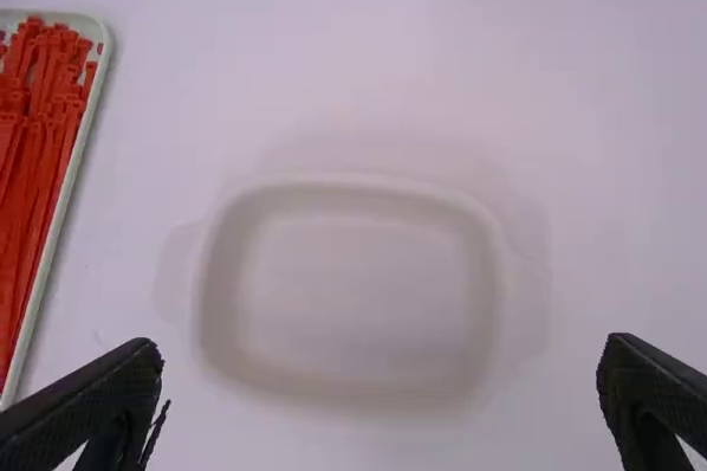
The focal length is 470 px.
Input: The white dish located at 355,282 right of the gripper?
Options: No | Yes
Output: No
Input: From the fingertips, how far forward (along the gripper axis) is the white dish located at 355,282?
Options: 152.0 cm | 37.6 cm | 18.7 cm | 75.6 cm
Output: 18.7 cm
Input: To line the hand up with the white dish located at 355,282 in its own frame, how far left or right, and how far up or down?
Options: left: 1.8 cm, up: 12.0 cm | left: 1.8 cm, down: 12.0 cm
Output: left: 1.8 cm, down: 12.0 cm
